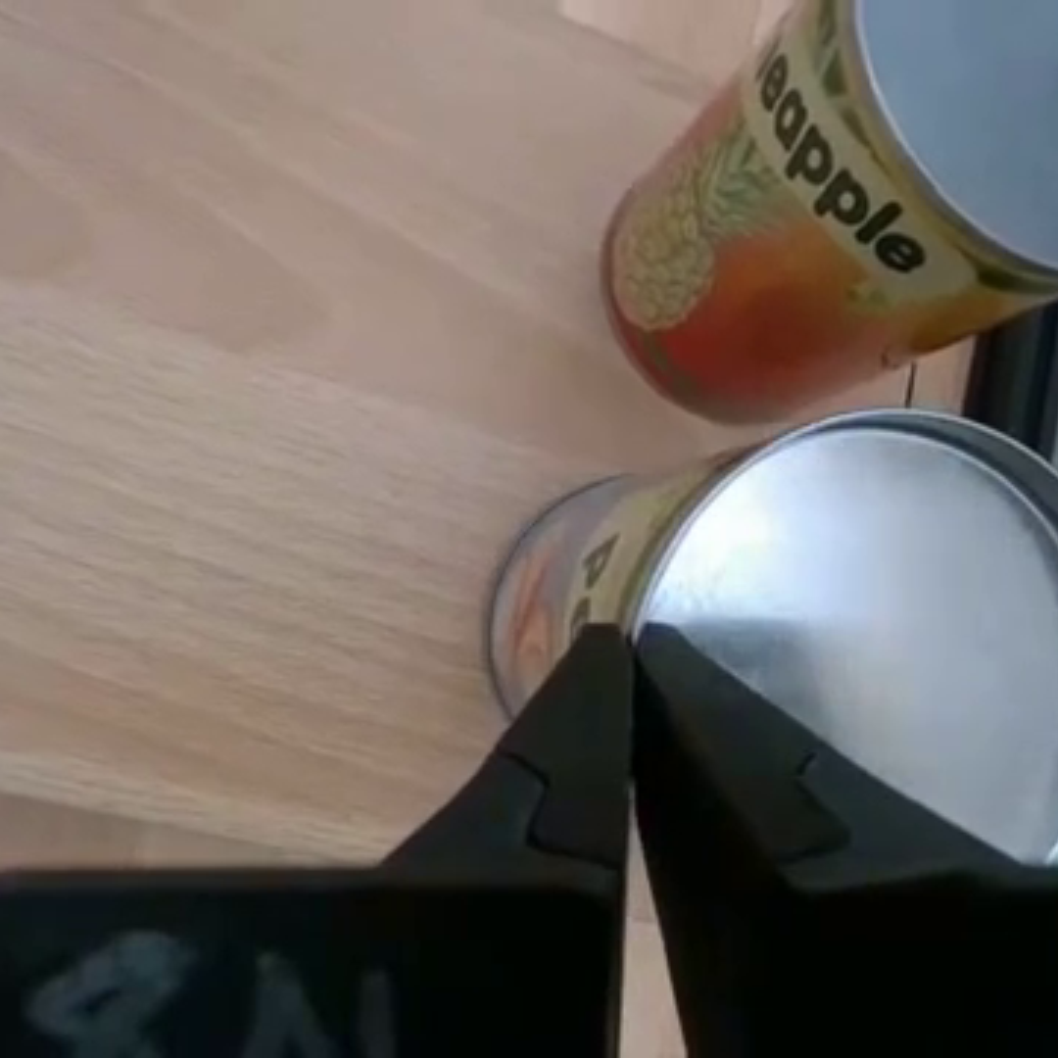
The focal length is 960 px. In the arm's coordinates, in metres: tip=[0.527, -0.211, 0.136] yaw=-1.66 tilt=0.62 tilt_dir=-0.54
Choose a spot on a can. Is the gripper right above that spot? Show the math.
Can: at (953, 160)
Going straight down, the gripper lands at: (450, 699)
Offset right in the picture ≈ 0.049 m
Offset up in the picture ≈ 0.074 m
Picture right, in the arm's axes = (cos(yaw), sin(yaw)) = (cos(-1.66), sin(-1.66)) = (-0.089, -0.996)
Picture up, in the arm's axes = (-sin(yaw), cos(yaw)) = (0.996, -0.089)
Move = offset right * picture right + offset up * picture up = 0.049 * (-0.089, -0.996) + 0.074 * (0.996, -0.089) = (0.069, -0.055) m
New position = tip + move = (0.527, -0.211) + (0.069, -0.055) = (0.596, -0.266) m
Length of the move = sqrt(0.069^2 + (-0.055)^2) = 0.088 m
Lined up (within 0.02 m)? 0.088 >= 0.02, so no
